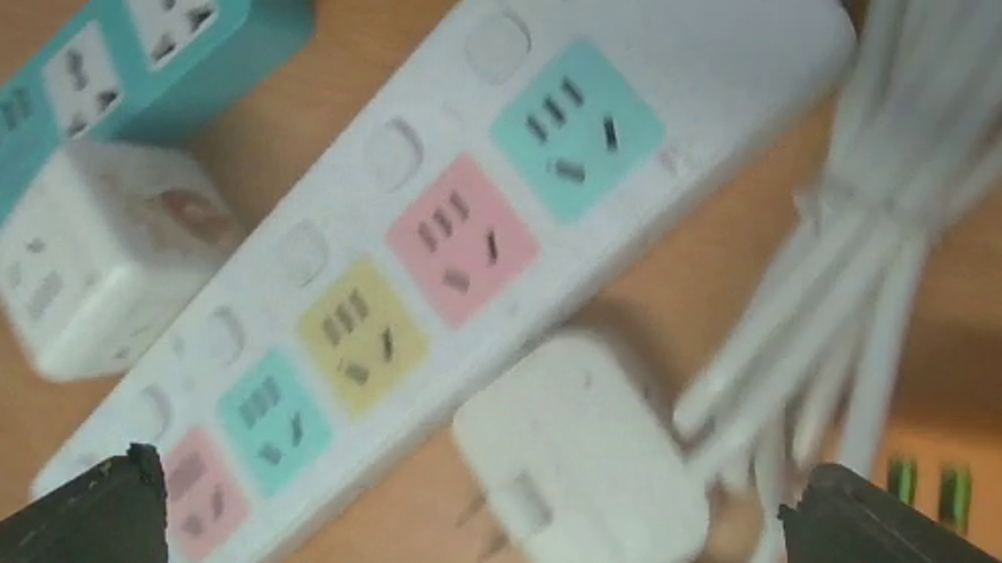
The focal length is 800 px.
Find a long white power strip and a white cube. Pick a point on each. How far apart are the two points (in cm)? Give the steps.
Long white power strip: at (642, 41), depth: about 18.6 cm
White cube: at (120, 229), depth: about 23.4 cm
Offset across the image: about 15.0 cm
Depth offset = 23.4 - 18.6 = 4.8 cm
Straight-line distance = sqrt(offset across the image^2 + depth offset^2) = sqrt(15.0^2 + 4.8^2) = 15.7 cm
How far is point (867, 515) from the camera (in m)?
0.076
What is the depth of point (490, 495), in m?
0.219
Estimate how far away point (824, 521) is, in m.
0.084
